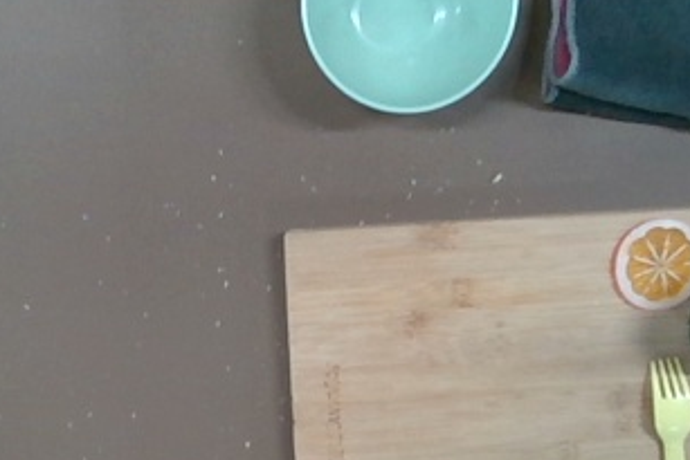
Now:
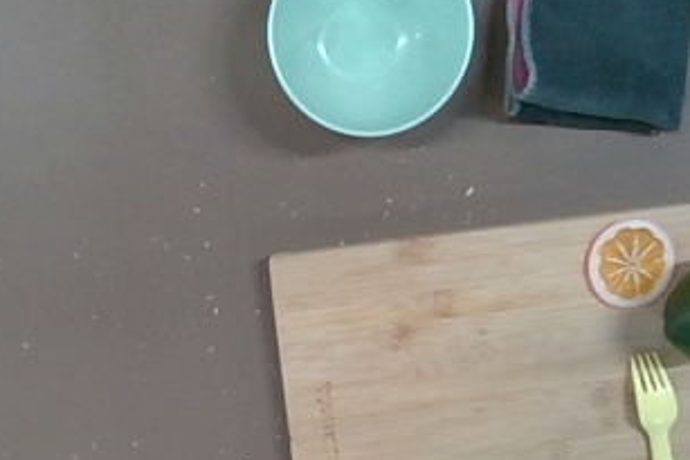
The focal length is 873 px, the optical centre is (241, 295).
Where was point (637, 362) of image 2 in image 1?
[657, 367]
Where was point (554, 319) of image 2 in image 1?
[575, 317]
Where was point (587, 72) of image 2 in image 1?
[631, 61]
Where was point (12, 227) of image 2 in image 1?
[20, 183]
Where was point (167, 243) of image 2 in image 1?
[180, 210]
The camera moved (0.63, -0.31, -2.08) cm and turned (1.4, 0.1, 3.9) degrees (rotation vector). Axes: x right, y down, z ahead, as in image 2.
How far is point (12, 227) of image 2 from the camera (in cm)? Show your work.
Match in image 1: (20, 183)
Lens distortion: small
Without the rotation = (20, 183) rotated by (-1.4, -0.1, -3.9) degrees = (13, 220)
Parallax in y = 220 - 227 = -7 px, too small to triangulate
Depth ≈ 57.8 cm
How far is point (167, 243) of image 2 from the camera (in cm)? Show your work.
Match in image 1: (180, 210)
Lens distortion: small
Without the rotation = (180, 210) rotated by (-1.4, -0.1, -3.9) degrees = (174, 236)
Parallax in x = 174 - 167 = 7 px, too small to triangulate
Depth ≈ 57.9 cm
